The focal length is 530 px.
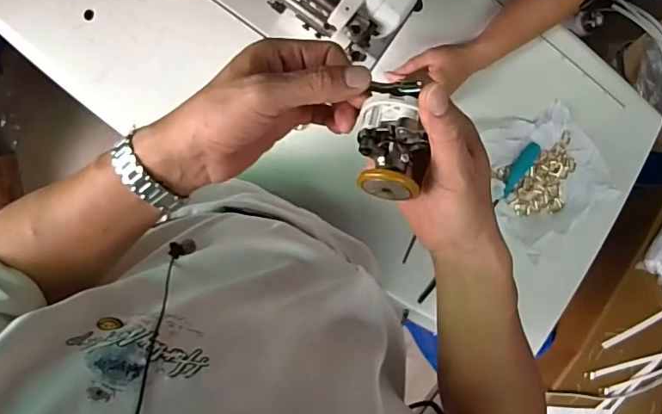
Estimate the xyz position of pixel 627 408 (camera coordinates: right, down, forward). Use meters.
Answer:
(0.678, 0.519, 1.064)

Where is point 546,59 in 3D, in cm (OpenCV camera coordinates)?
(34.0, -22.7, 76.4)

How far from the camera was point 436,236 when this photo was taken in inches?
14.95

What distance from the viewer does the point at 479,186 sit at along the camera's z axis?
349 millimetres

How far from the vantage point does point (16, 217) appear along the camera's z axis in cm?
35.2

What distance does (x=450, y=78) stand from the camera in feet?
2.224

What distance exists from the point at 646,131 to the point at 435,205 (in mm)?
657

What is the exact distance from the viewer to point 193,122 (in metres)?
0.321

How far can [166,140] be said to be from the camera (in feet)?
1.082

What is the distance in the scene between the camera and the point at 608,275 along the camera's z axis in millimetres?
1036

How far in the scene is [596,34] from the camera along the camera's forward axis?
49.46 inches

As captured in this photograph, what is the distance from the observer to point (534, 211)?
78.5 centimetres

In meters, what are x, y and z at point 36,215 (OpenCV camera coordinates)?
(-0.218, 0.015, 0.350)
